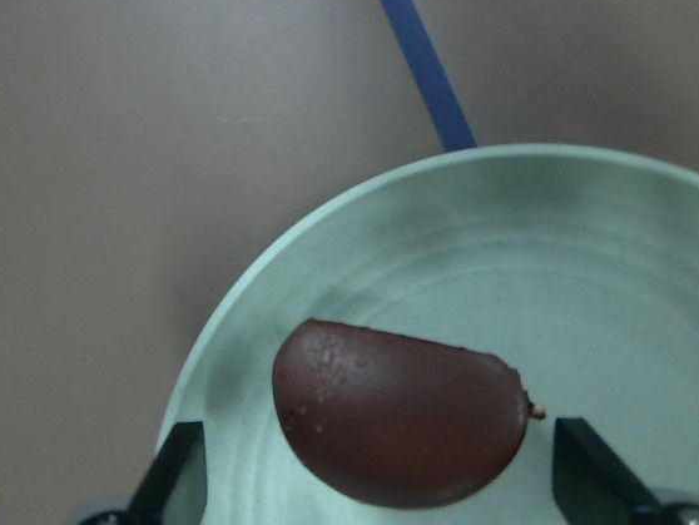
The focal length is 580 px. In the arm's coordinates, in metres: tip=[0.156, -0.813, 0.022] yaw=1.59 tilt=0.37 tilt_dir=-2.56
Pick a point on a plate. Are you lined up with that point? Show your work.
Plate: at (573, 262)
Where the gripper would land: (375, 434)
Offset right in the image ≈ 0.058 m
Offset up in the image ≈ 0.047 m
Image right, in the arm's axes = (cos(yaw), sin(yaw)) = (cos(1.59), sin(1.59)) = (-0.019, 1.000)
Image up, in the arm's axes = (-sin(yaw), cos(yaw)) = (-1.000, -0.019)
Move = offset right * image right + offset up * image up = 0.058 * (-0.019, 1.000) + 0.047 * (-1.000, -0.019) = (-0.048, 0.057) m
Goal = tip + move = (0.156, -0.813) + (-0.048, 0.057) = (0.108, -0.756) m
Distance to move = sqrt((-0.048)^2 + 0.057^2) = 0.075 m
Lined up (within 0.02 m)? 0.075 >= 0.02, so no
